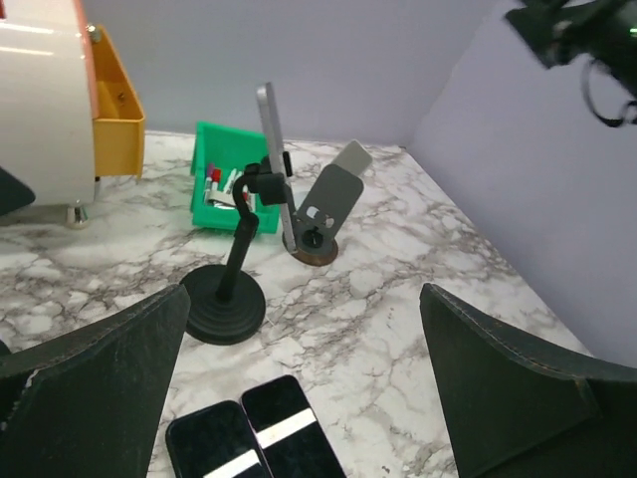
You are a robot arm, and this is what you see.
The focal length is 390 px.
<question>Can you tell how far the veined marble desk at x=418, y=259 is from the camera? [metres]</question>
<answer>0.712m</answer>
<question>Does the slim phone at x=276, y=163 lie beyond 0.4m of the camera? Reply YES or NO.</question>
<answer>NO</answer>
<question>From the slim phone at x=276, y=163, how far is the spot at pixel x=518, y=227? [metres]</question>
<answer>0.693m</answer>
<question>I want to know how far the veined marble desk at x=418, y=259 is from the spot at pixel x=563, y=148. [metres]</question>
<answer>0.362m</answer>
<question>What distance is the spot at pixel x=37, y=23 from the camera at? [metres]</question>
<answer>0.329m</answer>
